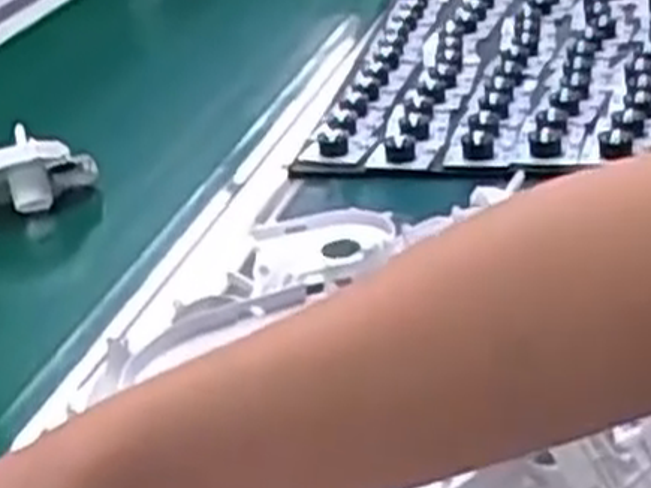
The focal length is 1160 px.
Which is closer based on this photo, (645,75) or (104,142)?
(645,75)

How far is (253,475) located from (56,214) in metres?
0.526

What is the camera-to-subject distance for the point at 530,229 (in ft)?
1.025

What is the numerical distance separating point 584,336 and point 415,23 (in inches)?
27.67

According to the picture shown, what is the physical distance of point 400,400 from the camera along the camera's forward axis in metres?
0.312

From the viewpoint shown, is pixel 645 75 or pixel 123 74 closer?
pixel 645 75

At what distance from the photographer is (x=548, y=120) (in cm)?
77.4

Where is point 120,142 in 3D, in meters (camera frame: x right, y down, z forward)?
(-0.253, -0.125, 1.423)

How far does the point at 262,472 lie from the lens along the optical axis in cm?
30.6

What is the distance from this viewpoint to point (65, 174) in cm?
80.4

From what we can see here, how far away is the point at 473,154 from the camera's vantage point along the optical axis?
0.765 m

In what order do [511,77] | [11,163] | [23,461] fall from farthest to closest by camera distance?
[511,77], [11,163], [23,461]

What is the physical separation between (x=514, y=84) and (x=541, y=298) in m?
0.557

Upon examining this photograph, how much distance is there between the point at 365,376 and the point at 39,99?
1.128 meters

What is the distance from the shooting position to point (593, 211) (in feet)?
1.034

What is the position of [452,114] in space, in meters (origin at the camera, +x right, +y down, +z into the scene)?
(0.092, -0.094, 0.843)

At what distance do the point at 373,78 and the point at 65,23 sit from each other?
0.611 m

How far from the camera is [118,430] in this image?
287 mm

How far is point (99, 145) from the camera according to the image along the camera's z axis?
143.6 cm

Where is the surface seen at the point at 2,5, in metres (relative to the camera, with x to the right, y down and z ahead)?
(-0.331, -0.244, 1.178)

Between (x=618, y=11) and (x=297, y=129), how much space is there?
0.287 meters

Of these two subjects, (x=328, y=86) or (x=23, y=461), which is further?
(x=328, y=86)

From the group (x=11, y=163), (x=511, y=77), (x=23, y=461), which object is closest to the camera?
(x=23, y=461)
